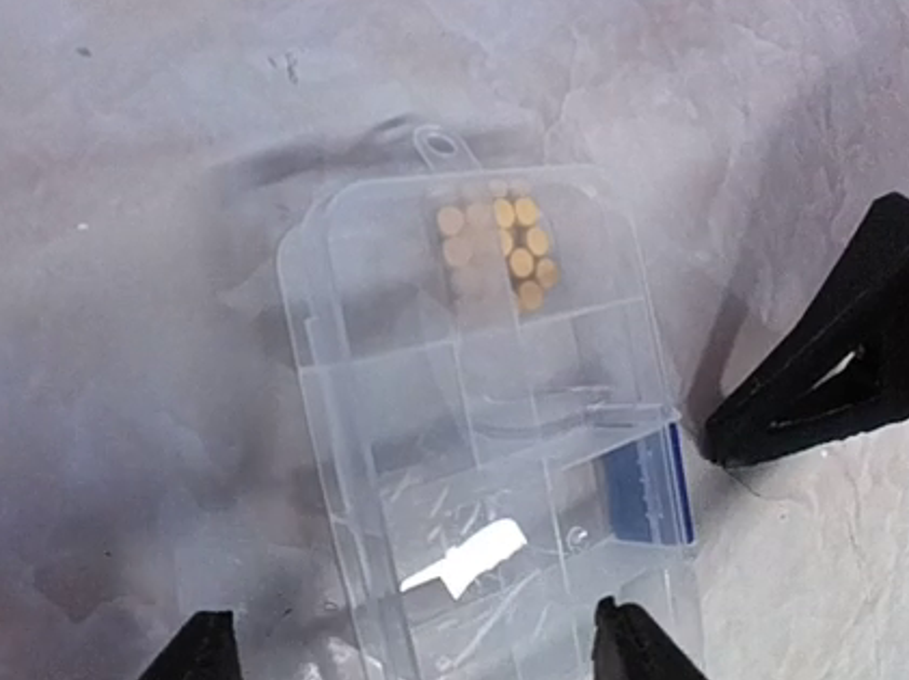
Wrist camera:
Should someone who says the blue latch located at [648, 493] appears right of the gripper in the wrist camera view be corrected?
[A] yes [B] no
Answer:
[B]
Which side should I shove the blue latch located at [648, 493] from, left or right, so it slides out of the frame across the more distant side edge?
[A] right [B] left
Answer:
[A]
